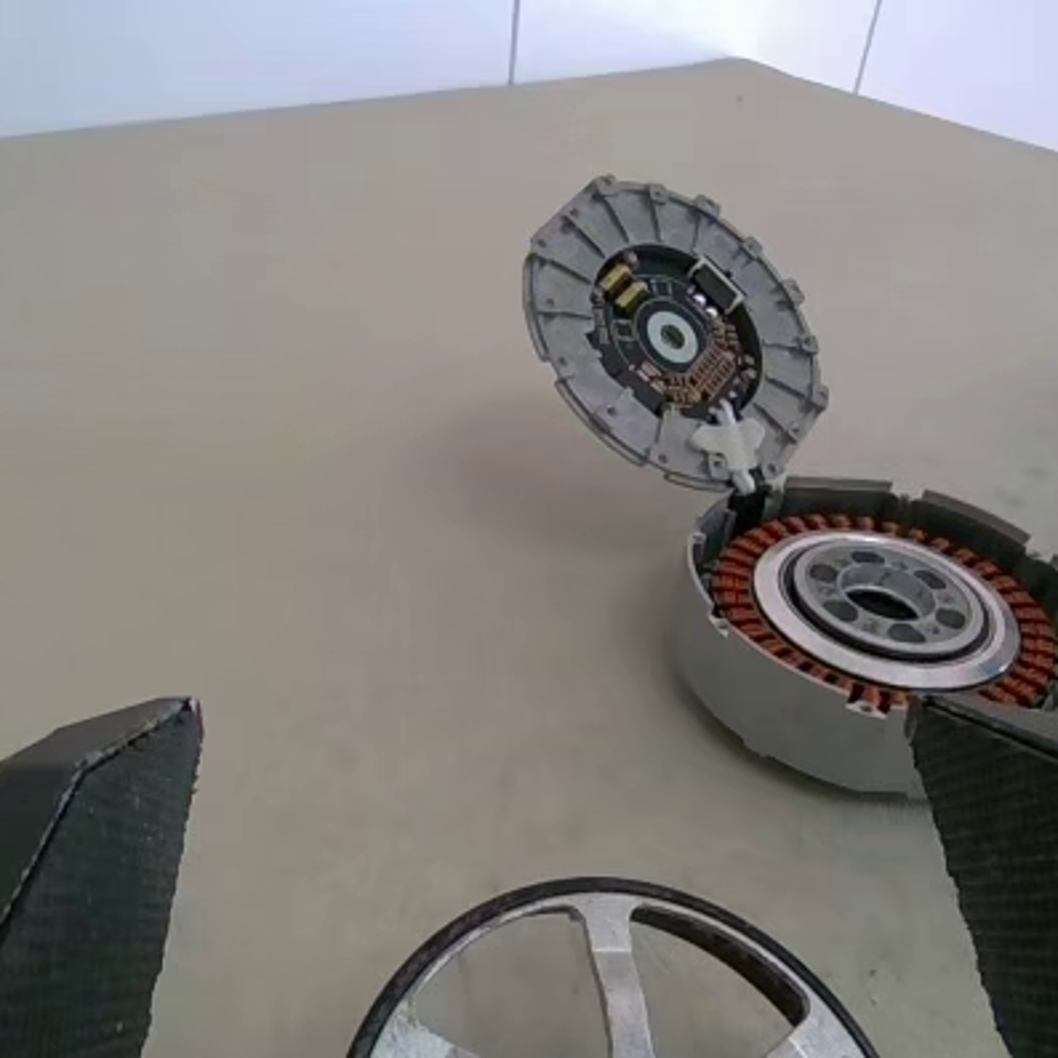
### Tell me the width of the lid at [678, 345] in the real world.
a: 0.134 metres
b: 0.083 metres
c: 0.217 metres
b

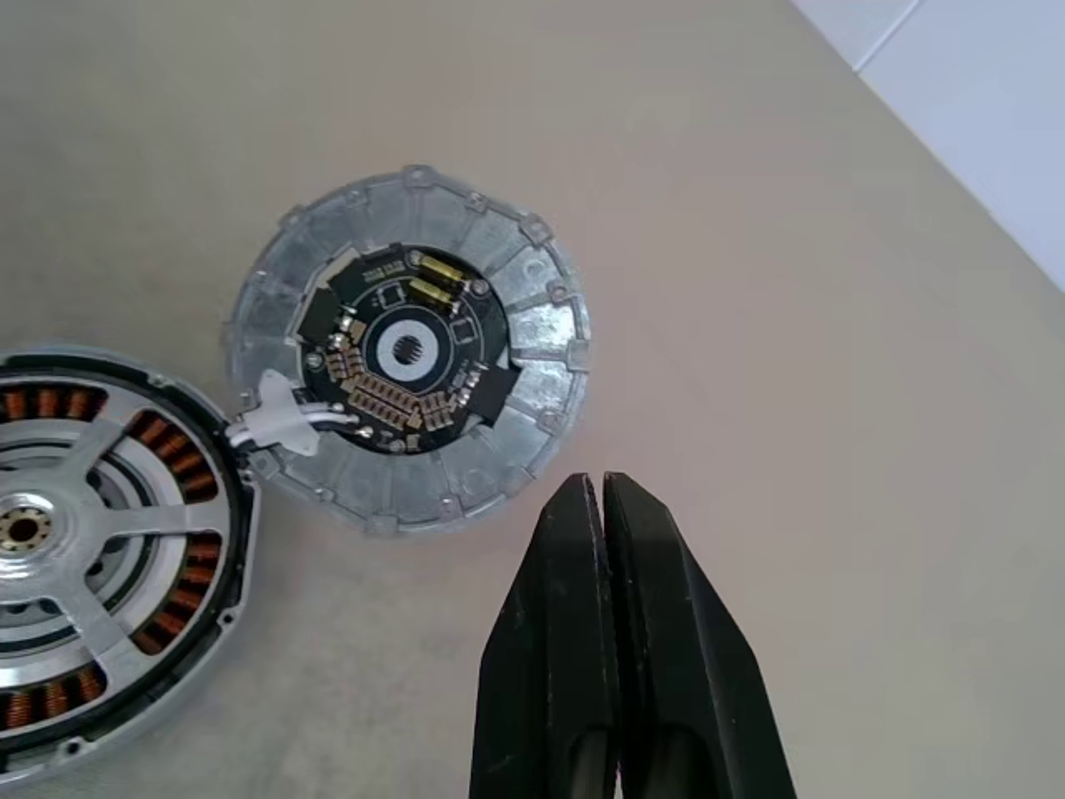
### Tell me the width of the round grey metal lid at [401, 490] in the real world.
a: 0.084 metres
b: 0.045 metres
a

